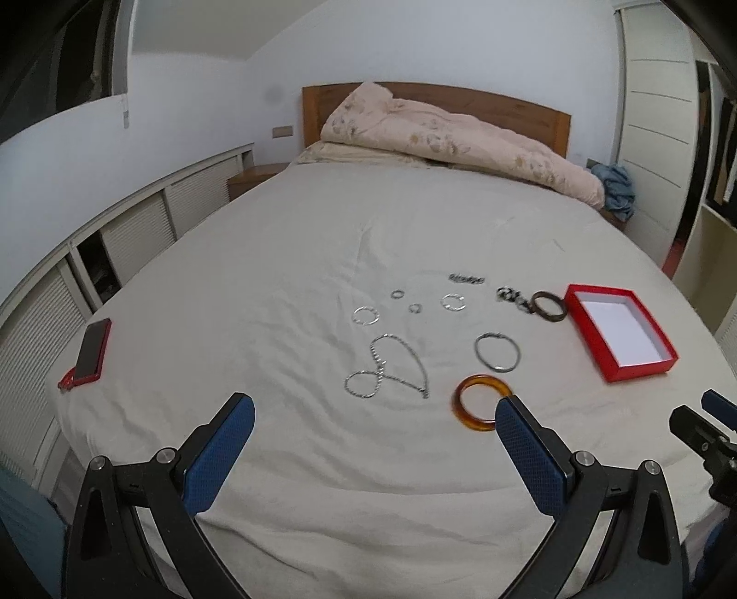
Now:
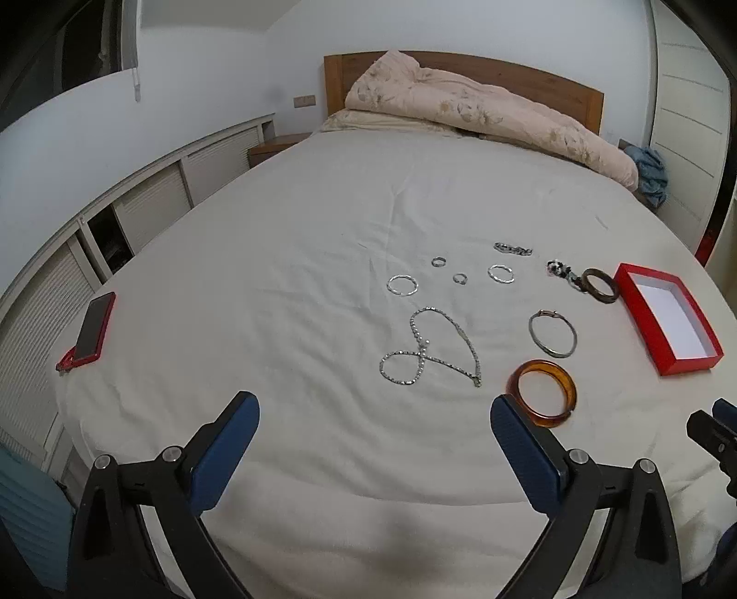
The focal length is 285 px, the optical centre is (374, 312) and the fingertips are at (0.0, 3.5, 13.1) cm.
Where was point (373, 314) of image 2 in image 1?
[339, 341]
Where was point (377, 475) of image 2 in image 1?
[345, 469]
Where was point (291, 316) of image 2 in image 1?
[272, 343]
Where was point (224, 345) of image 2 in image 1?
[213, 366]
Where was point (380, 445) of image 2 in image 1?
[346, 445]
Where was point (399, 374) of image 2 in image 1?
[361, 389]
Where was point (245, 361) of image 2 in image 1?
[232, 380]
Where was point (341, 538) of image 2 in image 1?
[319, 524]
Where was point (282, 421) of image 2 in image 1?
[264, 427]
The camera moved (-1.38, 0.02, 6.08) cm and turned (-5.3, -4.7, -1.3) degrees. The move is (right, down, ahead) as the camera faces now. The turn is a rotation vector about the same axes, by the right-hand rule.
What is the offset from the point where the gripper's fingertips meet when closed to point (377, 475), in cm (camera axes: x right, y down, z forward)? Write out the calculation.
Match in image 1: (345, 469)
Lens distortion: large, but it mostly cancels out here
With the camera's turn undone = (345, 469) rotated by (5.3, 4.7, 1.3) degrees = (366, 435)
Disparity in y = 435 − 475 = -40 px
Pixels from centre = 435 − 312 = 123 px
Depth = (focal length × move down − pixels from centre × move ahead) / disparity = (285 × 0.02 − 123 × 6.08) / (-40) = (5.7 − 747.84) / (-40) = -742.14 / (-40) = 18.6 cm
Right of the camera ≈ 0.3 cm
Down from the camera ≈ 12.0 cm
From the fingertips = (right, down, depth) − fingertips = (0.3, 12.0, 18.6) − (0.0, 3.5, 13.1) = (0.3, 8.5, 5.5) cm
Would the fingertips close on that exact spot? no
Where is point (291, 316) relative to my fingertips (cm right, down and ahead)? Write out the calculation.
Match in image 1: (272, 343)
Lens distortion: small
With the camera's turn undone = (272, 343) rotated by (5.3, 4.7, 1.3) degrees = (298, 314)
Disparity in x = 298 − 291 = 7 px, too small to triangulate
Depth ≈ 30.9 cm
Right of the camera ≈ -9.2 cm
Down from the camera ≈ 0.4 cm
From the fingertips = (right, down, depth) − fingertips = (-9.2, 0.4, 30.9) − (0.0, 3.5, 13.1) = (-9.2, -3.1, 17.8) cm
Would the fingertips close on that exact spot? no
